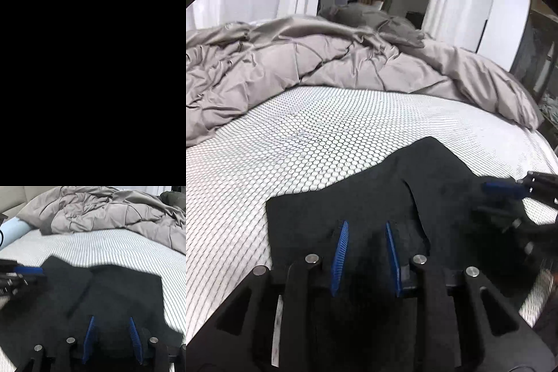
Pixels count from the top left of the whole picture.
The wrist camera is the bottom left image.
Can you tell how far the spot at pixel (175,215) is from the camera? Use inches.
It's about 14.0 inches away.
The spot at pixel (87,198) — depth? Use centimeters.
About 61.6 centimeters.
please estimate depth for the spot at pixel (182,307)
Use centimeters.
Its depth is about 17.6 centimeters.
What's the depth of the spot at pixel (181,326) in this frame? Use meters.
Close to 0.147 meters.
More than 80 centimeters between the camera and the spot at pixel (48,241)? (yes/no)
no
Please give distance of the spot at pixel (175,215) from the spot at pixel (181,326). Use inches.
About 19.3 inches.
